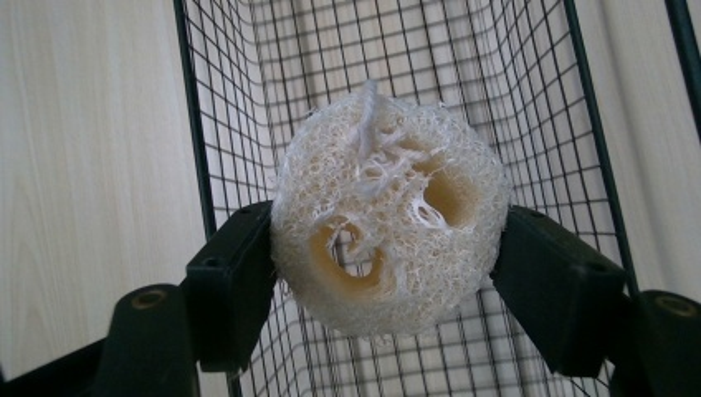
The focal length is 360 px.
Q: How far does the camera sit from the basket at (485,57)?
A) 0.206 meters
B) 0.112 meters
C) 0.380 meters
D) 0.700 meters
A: A
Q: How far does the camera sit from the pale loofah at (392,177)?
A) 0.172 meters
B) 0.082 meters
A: B
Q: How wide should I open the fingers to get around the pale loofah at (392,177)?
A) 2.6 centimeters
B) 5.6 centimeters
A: B
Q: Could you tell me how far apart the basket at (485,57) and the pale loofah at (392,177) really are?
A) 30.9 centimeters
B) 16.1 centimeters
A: B
